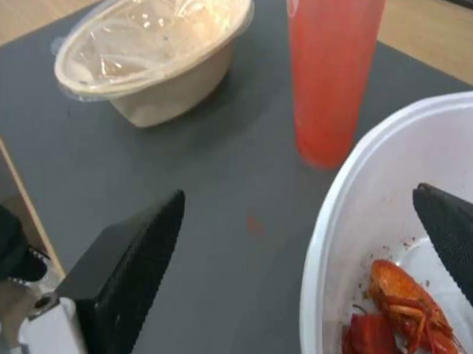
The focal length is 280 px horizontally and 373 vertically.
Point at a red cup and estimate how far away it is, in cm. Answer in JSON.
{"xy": [333, 55], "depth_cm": 19.9}
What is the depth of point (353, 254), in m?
0.19
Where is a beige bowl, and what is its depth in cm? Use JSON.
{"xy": [153, 43], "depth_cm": 34.2}
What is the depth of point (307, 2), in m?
0.18
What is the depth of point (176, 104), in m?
0.30
